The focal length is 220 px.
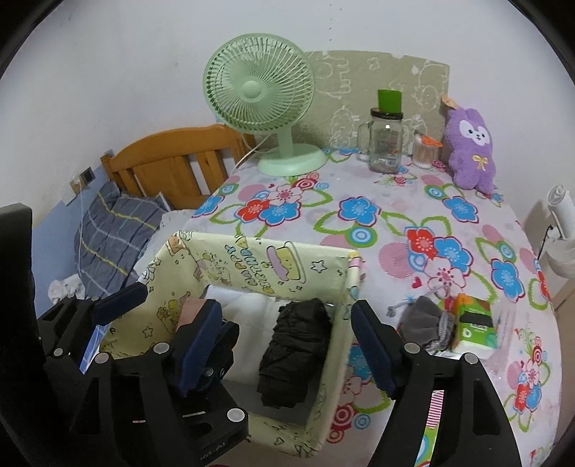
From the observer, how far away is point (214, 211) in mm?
428

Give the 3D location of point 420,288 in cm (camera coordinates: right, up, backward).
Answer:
(16.9, -5.3, -23.8)

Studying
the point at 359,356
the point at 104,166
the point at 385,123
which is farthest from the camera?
the point at 104,166

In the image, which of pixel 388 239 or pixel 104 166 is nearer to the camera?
pixel 388 239

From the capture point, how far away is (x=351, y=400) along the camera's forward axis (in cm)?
16.7

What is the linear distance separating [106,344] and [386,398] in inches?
10.44

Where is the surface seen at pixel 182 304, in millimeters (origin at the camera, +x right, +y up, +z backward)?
(-120, -68, -233)

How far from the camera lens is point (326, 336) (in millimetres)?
173

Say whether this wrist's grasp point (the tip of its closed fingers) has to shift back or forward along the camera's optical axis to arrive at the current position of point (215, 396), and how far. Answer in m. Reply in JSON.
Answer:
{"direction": "back", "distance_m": 0.055}

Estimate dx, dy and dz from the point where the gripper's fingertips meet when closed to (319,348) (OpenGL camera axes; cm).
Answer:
(2.5, -4.4, -3.0)

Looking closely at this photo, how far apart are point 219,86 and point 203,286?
1.177ft

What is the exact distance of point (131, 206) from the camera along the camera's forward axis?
80.9 centimetres

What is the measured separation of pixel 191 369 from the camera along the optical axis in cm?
6.9

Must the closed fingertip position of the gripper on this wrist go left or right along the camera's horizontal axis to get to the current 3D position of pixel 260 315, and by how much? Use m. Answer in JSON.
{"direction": "left", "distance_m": 0.025}

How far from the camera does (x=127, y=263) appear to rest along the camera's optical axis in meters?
0.679

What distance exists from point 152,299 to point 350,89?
1.961ft

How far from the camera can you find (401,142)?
38.6 centimetres

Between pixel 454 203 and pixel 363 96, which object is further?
pixel 363 96

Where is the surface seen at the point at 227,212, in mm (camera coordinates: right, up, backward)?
(-112, 64, -413)

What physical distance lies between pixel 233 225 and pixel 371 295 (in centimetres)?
25.7

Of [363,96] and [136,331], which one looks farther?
[363,96]

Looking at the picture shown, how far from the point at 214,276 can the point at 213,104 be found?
1.146 ft

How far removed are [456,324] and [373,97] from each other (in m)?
0.532

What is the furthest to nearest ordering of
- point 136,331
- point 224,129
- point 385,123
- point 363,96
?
point 224,129
point 363,96
point 385,123
point 136,331

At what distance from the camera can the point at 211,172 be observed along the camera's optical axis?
73.4 cm

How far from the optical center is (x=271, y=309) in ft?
0.676

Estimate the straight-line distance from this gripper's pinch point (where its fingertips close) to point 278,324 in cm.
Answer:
6.0
